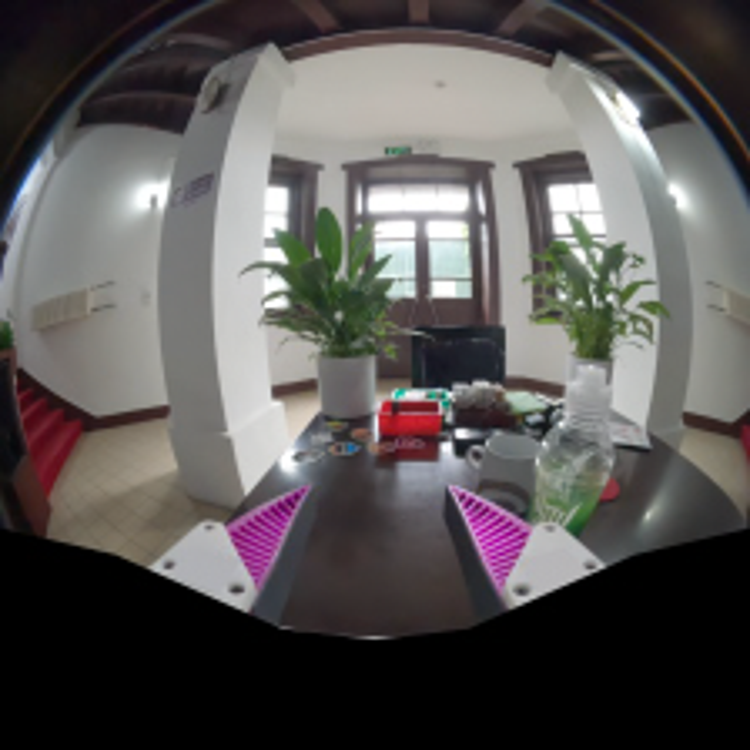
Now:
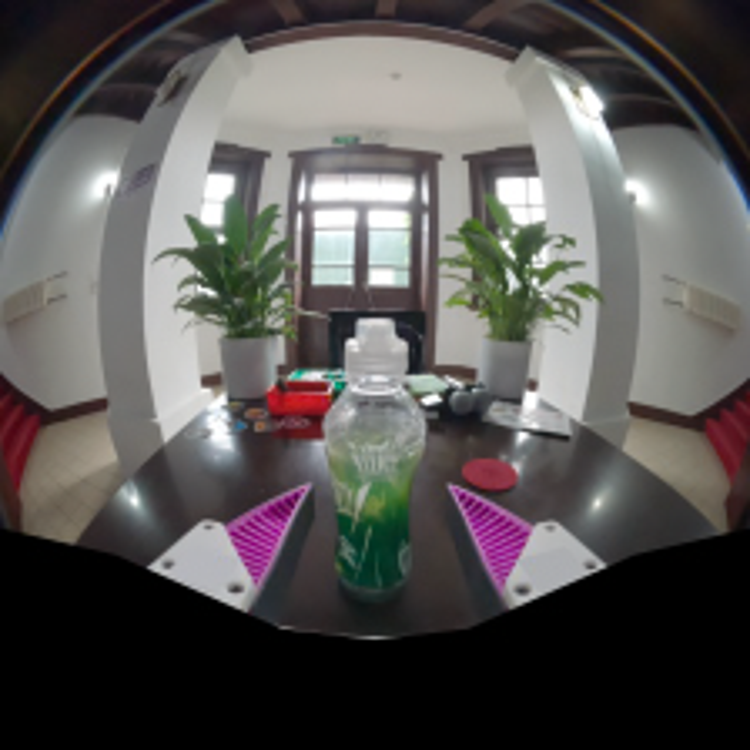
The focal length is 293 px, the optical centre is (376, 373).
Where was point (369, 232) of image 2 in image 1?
[429, 243]
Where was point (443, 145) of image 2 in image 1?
[494, 153]
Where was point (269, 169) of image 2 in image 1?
[323, 181]
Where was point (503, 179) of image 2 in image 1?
[554, 186]
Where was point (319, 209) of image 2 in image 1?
[378, 221]
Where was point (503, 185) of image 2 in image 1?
[555, 193]
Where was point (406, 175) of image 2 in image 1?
[461, 185]
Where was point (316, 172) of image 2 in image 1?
[371, 183]
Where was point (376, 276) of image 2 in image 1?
[439, 288]
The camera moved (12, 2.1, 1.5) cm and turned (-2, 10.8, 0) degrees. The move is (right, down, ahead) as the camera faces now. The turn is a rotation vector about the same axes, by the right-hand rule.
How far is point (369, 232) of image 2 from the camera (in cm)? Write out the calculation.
In image 1: (429, 243)
Lens distortion: too large to triangulate
Estimated depth ≈ 349.4 cm
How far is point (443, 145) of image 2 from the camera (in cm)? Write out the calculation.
In image 1: (494, 153)
Lens distortion: too large to triangulate
Estimated depth ≈ 291.9 cm
